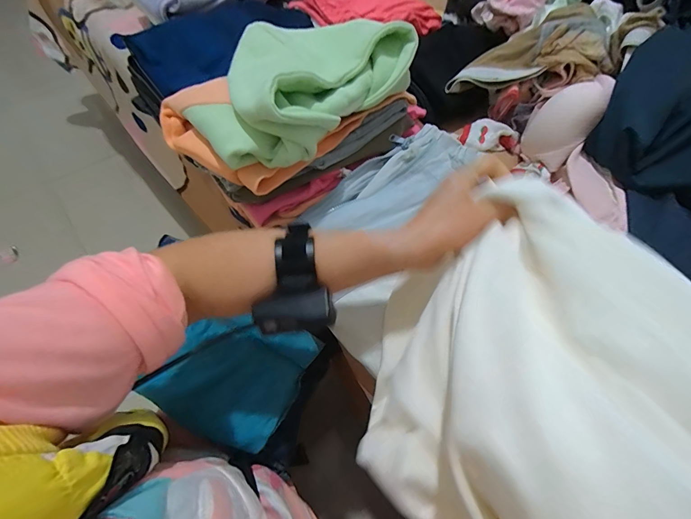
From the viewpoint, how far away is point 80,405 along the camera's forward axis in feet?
0.719

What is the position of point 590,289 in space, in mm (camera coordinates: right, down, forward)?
(155, 19, 220)

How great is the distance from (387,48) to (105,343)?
462 millimetres

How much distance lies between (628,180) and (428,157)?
0.249 meters

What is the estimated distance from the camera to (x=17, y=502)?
140 millimetres

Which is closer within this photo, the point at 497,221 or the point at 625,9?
the point at 497,221

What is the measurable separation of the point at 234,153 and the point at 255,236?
0.116 metres

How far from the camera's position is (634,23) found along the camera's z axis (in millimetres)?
470

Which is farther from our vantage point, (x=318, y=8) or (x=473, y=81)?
(x=318, y=8)

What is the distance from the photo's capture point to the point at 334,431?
1.172 meters

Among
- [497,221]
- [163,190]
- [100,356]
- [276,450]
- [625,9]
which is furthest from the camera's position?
[163,190]

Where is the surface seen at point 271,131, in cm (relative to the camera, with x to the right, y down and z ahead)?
(-8.2, -14.1, 38.2)

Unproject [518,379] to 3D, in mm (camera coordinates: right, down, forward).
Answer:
(89, 62, 179)

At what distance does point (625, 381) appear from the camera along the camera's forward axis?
171 millimetres

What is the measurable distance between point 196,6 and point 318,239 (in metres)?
0.619

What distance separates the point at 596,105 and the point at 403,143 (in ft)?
0.859

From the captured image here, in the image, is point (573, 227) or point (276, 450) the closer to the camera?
point (573, 227)

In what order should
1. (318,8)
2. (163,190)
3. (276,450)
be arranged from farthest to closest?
(163,190), (318,8), (276,450)

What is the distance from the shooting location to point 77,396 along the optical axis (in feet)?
0.713

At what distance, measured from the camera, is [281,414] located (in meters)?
0.450

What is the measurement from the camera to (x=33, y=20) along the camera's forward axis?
3.301 feet

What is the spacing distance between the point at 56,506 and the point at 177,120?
418 mm

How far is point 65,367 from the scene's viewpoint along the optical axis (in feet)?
0.695
